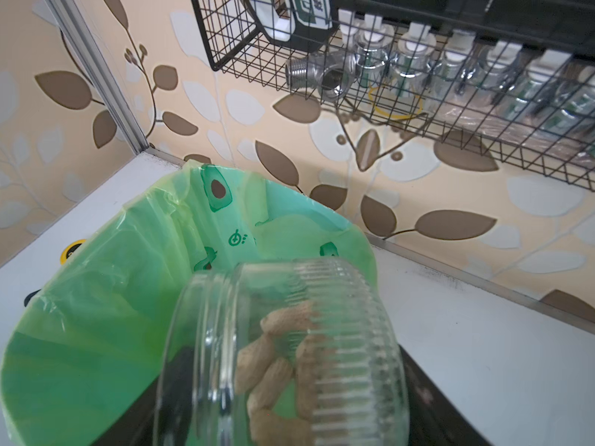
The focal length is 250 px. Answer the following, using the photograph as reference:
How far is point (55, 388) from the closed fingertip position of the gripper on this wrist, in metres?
0.18

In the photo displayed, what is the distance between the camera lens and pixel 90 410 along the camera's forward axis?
0.573 ft

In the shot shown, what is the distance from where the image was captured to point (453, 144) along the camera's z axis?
0.34 m

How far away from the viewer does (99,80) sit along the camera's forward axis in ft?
1.72

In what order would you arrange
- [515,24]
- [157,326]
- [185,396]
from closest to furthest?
[185,396] → [515,24] → [157,326]

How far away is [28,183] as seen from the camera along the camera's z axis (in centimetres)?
48.8

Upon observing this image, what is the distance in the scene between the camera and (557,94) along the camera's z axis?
0.15 m

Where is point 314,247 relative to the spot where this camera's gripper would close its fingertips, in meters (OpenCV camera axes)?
(0.020, -0.027, 0.152)

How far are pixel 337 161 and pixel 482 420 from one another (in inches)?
16.08

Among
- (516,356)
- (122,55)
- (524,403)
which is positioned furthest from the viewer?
(122,55)

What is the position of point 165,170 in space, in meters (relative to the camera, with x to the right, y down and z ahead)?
(-0.338, -0.127, 0.622)

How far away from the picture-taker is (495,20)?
12.2 cm

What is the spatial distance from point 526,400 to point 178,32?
73.9cm

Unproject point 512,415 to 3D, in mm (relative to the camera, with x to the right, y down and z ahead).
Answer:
(296, 249, 362)

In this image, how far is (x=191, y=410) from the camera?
75 mm

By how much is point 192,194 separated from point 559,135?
0.930ft

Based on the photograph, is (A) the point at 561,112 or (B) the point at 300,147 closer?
(A) the point at 561,112

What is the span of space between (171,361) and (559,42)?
0.21m

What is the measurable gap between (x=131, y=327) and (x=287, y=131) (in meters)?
0.35

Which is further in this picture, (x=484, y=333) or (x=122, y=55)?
(x=122, y=55)

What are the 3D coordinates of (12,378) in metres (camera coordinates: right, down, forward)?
(-0.171, 0.086, 0.144)

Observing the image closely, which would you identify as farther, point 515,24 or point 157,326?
point 157,326

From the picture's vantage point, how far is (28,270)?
45.8cm

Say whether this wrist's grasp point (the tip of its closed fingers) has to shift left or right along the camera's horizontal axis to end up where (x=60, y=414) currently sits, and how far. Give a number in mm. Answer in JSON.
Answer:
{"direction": "left", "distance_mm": 148}

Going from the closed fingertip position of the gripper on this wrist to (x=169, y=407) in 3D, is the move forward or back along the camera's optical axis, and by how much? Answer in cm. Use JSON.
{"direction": "back", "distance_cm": 2.5}

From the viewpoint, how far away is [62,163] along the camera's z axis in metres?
0.53

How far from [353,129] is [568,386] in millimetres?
474
